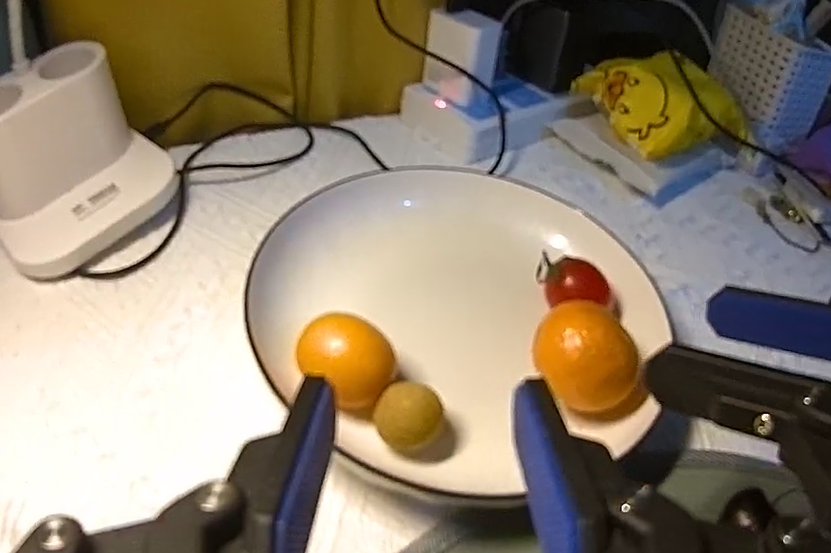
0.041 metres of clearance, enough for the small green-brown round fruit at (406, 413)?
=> Yes.
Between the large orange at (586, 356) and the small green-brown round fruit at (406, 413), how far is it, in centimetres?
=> ~6.7 centimetres.
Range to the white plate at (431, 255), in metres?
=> ~0.268 metres.
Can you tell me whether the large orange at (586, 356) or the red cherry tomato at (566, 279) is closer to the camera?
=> The large orange.
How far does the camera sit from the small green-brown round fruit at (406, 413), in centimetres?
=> ~17.7 centimetres.
